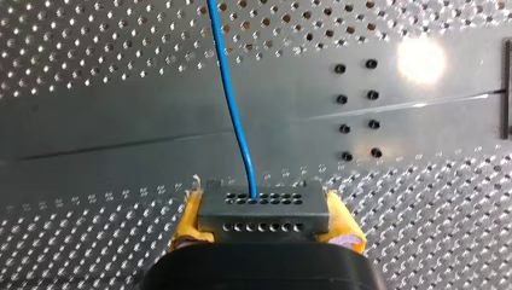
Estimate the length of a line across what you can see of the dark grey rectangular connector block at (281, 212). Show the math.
True size ≈ 4.0 cm
Endpoints: (199, 212), (327, 212)
Size in the image = 327 − 199 = 128 px
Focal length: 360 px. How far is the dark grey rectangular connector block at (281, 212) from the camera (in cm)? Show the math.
Distance from the camera = focal length × true size / size in the image = 360 × 4.0 / 128 = 11.2 cm
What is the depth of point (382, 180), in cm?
39.2
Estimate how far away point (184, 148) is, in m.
0.39
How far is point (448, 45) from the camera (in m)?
0.35
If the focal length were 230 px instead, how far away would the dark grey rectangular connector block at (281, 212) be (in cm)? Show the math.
Distance from the camera = focal length × true size / size in the image = 230 × 4.0 / 128 = 7.2 cm
